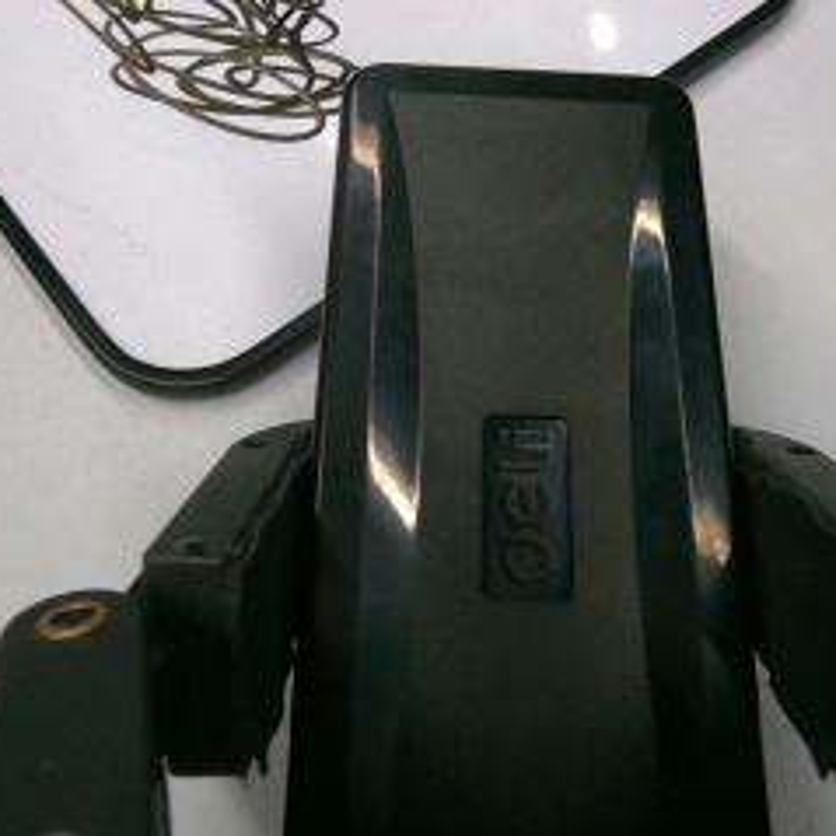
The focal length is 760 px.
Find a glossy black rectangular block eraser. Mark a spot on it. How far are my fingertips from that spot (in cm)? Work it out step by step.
Where the fingertips would meet: at (499, 463), depth ≈ 11.2 cm
Glossy black rectangular block eraser: at (522, 473), depth ≈ 7.7 cm
Ahead = object depth - fingertip depth = 7.7 - 11.2 = -3.5 cm
Right of the fingertips ≈ 0.0 cm
Down from the fingertips ≈ -0.1 cm
Total distance = √(ahead² + right² + down²) = √((-3.5)² + 0.0² + (-0.1)²) = 3.5 cm
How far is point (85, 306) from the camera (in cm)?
12.4
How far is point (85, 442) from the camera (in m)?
0.117
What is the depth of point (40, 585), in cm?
10.9
